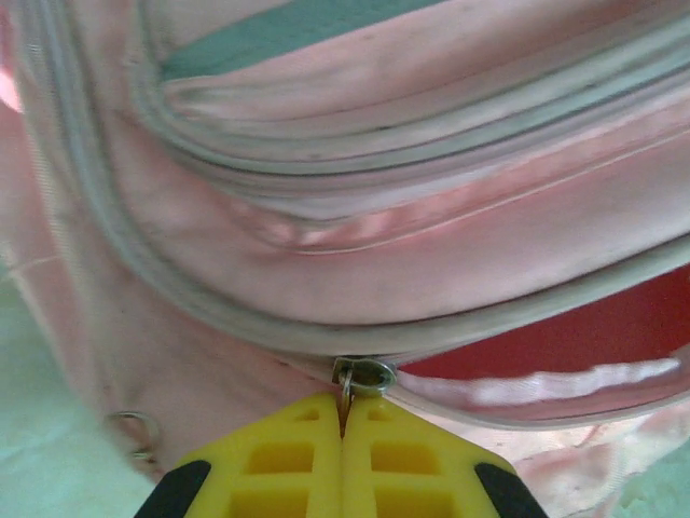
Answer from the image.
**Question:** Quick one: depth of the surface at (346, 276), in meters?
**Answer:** roughly 0.089 m

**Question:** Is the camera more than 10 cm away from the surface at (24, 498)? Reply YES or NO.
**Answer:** YES

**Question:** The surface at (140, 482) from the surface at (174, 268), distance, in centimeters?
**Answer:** roughly 13.7 cm

